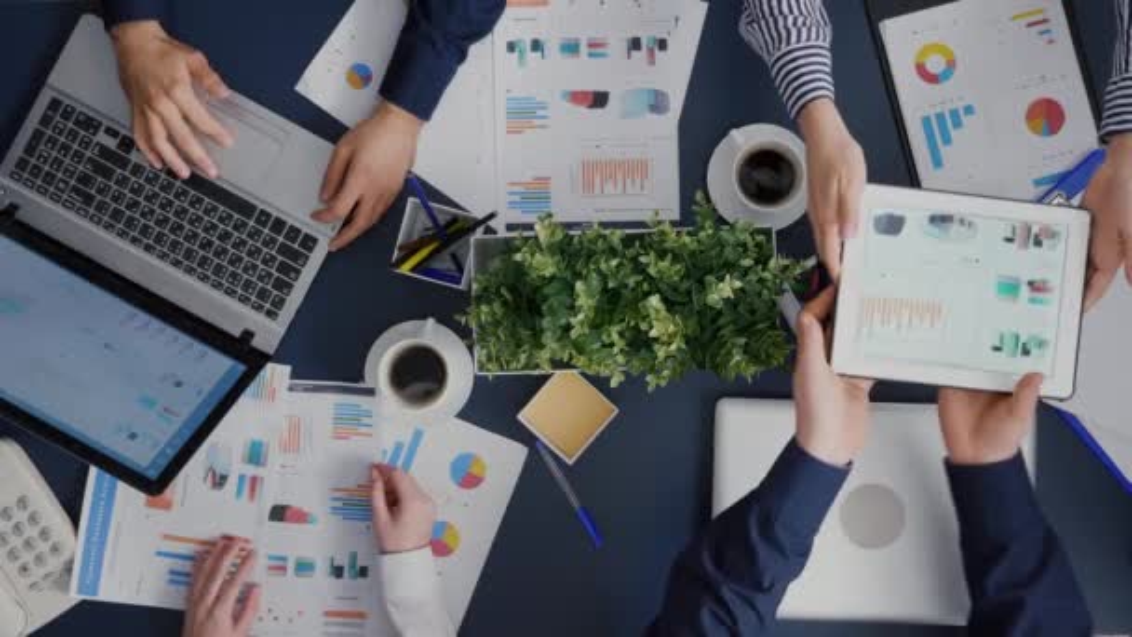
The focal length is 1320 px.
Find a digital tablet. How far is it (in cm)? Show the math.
Position in the image: (961, 291)
Endpoints: (838, 291), (1082, 293)
Size in pixels = sqrt((1082 - 838)^2 + (293 - 291)^2) = 244 px
Physical size: about 24.3 cm
Depth = focal length * physical size / size in pixels = 1320 * 24.3 / 244 = 131.5 cm
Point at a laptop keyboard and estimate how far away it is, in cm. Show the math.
Position in the image: (162, 209)
Endpoints: (28, 138), (296, 280)
Size in pixels = sqrt((296 - 28)^2 + (280 - 138)^2) = 303 px
Physical size: about 34.5 cm
Depth = focal length * physical size / size in pixels = 1320 * 34.5 / 303 = 150.3 cm
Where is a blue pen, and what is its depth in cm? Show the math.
Position in the image: (568, 494)
Endpoints: (537, 440), (600, 546)
Size in pixels = sqrt((600 - 537)^2 + (546 - 440)^2) = 123 px
Physical size: about 14.1 cm
Depth = focal length * physical size / size in pixels = 1320 * 14.1 / 123 = 151.3 cm
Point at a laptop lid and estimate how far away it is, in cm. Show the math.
Position in the image: (864, 518)
Endpoints: (719, 403), (969, 600)
Size in pixels = sqrt((969 - 719)^2 + (600 - 403)^2) = 318 px
Physical size: about 35.5 cm
Depth = focal length * physical size / size in pixels = 1320 * 35.5 / 318 = 147.4 cm
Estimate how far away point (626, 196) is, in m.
1.503
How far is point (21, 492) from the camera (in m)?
1.507
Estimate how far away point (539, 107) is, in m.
1.512
